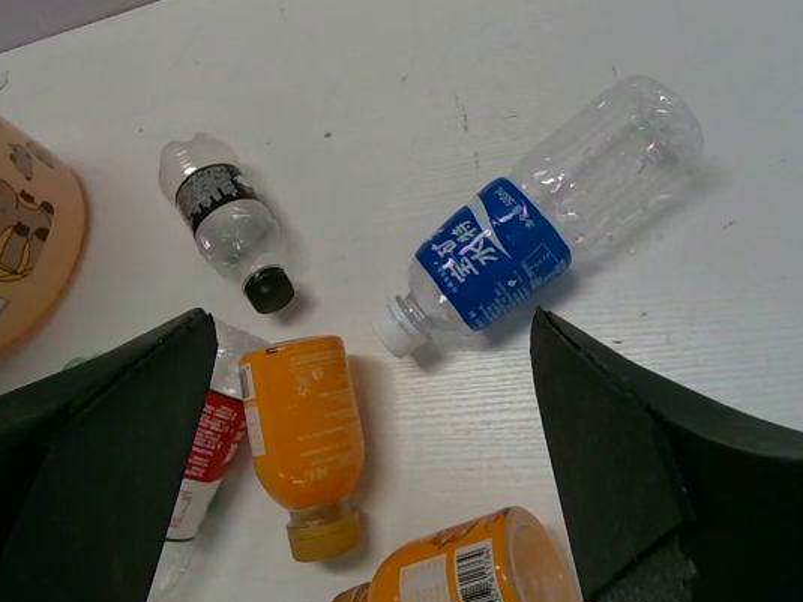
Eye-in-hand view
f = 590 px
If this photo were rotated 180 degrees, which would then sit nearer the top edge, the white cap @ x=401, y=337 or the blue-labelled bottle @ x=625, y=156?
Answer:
The white cap.
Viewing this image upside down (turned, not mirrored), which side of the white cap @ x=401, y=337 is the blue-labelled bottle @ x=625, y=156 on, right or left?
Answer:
Left.
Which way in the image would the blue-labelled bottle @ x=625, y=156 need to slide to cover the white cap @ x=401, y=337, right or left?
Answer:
Left.
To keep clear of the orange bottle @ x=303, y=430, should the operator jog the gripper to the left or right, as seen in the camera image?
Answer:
Right.
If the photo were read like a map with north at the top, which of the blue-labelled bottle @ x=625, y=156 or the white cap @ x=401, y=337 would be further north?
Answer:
The blue-labelled bottle.
